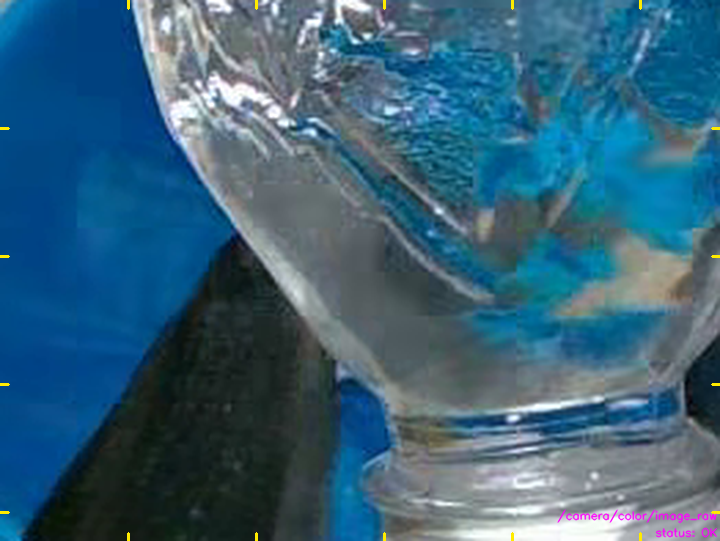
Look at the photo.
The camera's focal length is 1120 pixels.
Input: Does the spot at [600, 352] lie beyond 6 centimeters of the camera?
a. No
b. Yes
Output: b. Yes
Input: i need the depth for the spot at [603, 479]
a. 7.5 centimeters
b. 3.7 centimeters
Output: a. 7.5 centimeters
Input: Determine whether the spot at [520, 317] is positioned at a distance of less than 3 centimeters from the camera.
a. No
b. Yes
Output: a. No
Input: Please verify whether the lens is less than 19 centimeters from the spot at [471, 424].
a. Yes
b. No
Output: a. Yes
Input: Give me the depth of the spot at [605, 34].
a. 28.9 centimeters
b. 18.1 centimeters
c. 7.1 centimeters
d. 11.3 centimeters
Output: c. 7.1 centimeters
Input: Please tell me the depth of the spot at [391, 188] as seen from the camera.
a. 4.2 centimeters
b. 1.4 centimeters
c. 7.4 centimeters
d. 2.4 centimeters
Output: c. 7.4 centimeters
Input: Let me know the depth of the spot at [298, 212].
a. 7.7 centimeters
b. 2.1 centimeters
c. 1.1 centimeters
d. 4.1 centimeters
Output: a. 7.7 centimeters
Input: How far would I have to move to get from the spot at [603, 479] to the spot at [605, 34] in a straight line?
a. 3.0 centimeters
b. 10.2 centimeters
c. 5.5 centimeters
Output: a. 3.0 centimeters
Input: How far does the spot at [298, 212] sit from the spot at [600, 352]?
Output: 2.2 centimeters
